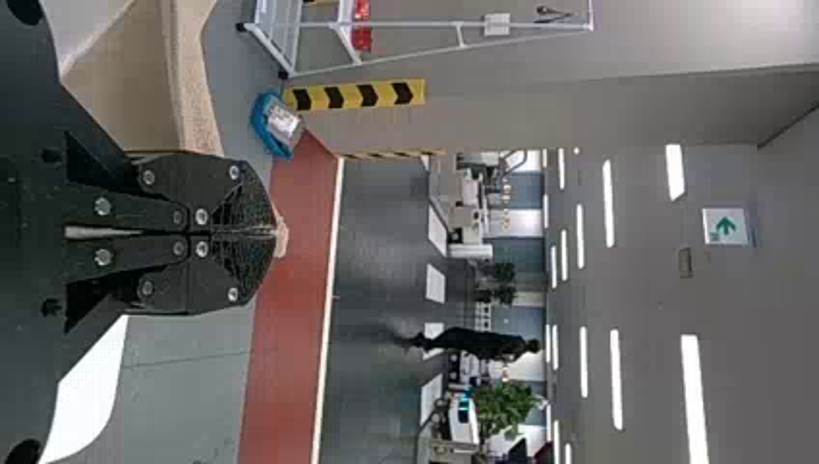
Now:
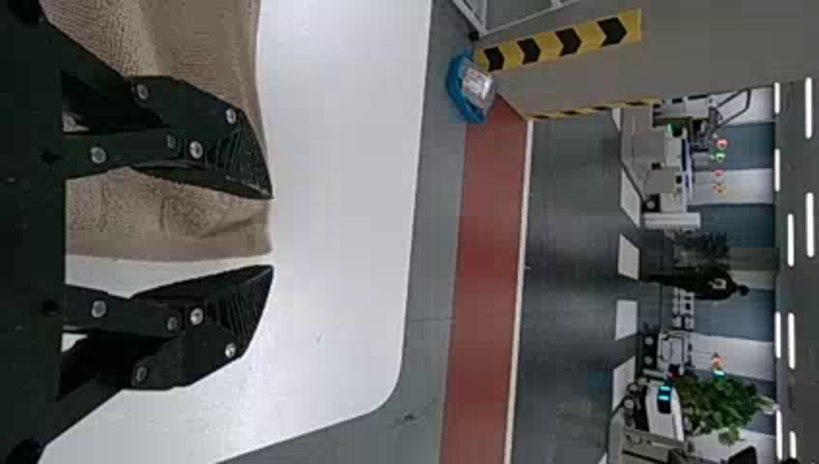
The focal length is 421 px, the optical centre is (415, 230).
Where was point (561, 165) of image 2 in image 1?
[371, 200]
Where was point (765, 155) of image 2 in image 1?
[538, 199]
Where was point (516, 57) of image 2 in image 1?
[323, 101]
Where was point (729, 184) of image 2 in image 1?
[513, 221]
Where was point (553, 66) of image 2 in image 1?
[356, 114]
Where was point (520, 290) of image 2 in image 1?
[328, 319]
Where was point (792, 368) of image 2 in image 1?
[556, 369]
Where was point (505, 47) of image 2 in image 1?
[312, 90]
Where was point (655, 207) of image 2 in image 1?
[458, 239]
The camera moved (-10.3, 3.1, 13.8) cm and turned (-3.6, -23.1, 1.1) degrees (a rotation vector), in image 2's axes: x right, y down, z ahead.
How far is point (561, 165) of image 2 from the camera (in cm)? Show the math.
In image 1: (371, 200)
Lens distortion: small
Without the rotation = (371, 200) rotated by (3.6, 23.1, -1.1) degrees = (544, 170)
Shift in x = 544 − 561 = -17 px
Pixels from centre = 544 − 415 = 129 px
Depth = (focal length × move right − pixels from centre × move ahead) / shift = (421 × (-10.3) − 129 × 13.8) / (-17) = (-4336.3 − 1780.2) / (-17) = -6116.5 / (-17) = 359.8 cm
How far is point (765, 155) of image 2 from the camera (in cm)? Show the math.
In image 1: (538, 199)
Lens distortion: small
Without the rotation = (538, 199) rotated by (3.6, 23.1, -1.1) degrees = (762, 156)
Shift in x = 762 − 765 = -3 px, too small to triangulate
Estimated depth ≈ 1122.6 cm
